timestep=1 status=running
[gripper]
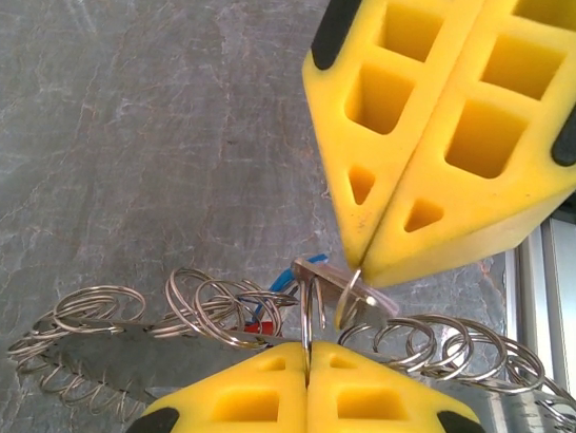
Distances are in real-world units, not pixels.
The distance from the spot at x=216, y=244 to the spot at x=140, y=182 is 80 mm.
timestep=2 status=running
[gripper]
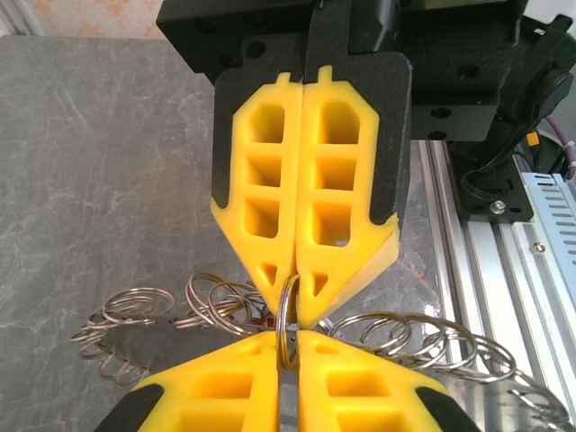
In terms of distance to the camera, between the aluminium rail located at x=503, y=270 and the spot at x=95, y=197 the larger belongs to the spot at x=95, y=197.
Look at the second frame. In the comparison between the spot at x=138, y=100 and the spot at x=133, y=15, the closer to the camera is the spot at x=138, y=100.
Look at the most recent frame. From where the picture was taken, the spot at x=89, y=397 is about 266 mm away.
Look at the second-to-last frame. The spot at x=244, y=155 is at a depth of 341 mm.
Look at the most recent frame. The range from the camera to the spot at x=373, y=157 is 83 mm.
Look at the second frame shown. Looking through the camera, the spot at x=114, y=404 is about 263 mm away.
